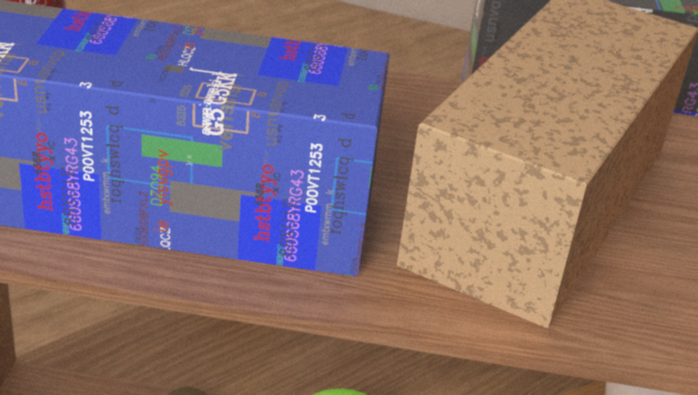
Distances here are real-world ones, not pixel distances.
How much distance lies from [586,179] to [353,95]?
10.0cm

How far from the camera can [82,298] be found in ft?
6.698

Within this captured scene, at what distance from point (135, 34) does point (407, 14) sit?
2.726 metres

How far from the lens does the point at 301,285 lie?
468mm

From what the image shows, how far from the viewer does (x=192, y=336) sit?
2.815ft

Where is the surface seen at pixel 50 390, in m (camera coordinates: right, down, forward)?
(-0.213, 0.138, 0.787)

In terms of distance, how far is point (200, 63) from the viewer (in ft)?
1.511

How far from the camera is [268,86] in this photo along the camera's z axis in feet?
1.477

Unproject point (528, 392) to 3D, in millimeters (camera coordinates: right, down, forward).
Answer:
(137, 149, 842)

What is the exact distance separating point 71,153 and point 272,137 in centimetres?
8.6

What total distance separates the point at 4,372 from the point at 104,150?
393mm

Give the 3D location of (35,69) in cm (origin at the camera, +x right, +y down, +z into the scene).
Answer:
(-12.6, -5.2, 44.4)

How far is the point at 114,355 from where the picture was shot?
83.2 centimetres

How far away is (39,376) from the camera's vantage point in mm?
797

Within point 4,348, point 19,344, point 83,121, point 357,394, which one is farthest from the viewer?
point 19,344

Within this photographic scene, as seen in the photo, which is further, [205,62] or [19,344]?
[19,344]

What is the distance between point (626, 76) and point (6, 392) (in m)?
0.505

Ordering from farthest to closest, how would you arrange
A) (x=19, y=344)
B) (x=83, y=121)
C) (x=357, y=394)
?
(x=19, y=344) → (x=357, y=394) → (x=83, y=121)

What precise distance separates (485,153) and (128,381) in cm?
45.2

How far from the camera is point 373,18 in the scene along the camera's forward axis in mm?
3126

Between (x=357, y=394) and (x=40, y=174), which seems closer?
(x=40, y=174)

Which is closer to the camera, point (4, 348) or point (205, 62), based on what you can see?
point (205, 62)

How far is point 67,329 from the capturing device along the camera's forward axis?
1970mm
